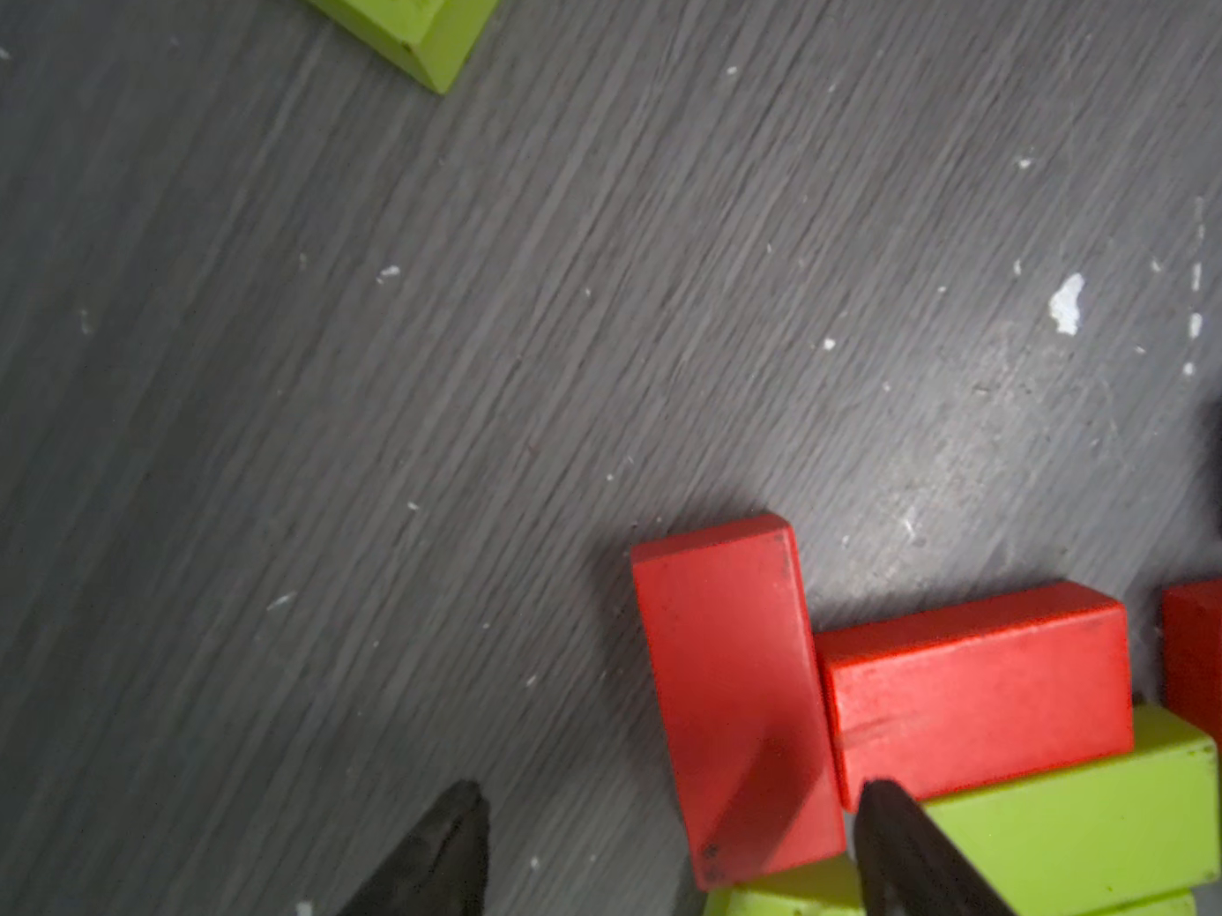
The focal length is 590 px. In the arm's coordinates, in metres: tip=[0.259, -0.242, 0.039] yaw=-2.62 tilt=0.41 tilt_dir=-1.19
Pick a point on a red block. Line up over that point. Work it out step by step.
Red block: at (736, 691)
Where the gripper would land: (657, 744)
Gap right in the image ≈ 0.013 m
Gap up in the image ≈ 0.015 m
Image right, in the arm's axes = (cos(yaw), sin(yaw)) = (cos(-2.62), sin(-2.62)) = (-0.867, -0.498)
Image up, in the arm's axes = (-sin(yaw), cos(yaw)) = (0.498, -0.867)
Move = gap right × image right + gap up × image up = 0.013 × (-0.867, -0.498) + 0.015 × (0.498, -0.867) = (-0.004, -0.019) m
Goal = tip + move = (0.259, -0.242) + (-0.004, -0.019) = (0.255, -0.261) m
Length of the move = √((-0.004)² + (-0.019)²) = 0.019 m
Lined up already (within 0.02 m)? 0.019 < 0.02, so yes
